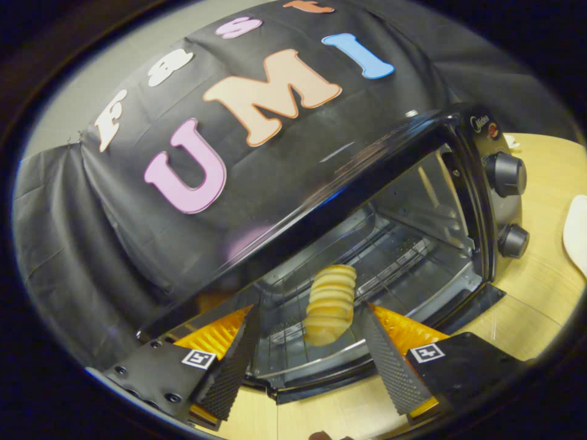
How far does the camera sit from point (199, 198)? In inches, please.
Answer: 24.2
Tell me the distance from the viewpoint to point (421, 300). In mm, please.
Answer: 164
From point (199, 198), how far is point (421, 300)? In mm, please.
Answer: 660
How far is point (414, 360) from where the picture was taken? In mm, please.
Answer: 51
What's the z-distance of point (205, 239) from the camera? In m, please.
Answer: 0.662
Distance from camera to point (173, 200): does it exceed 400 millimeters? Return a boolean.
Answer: true
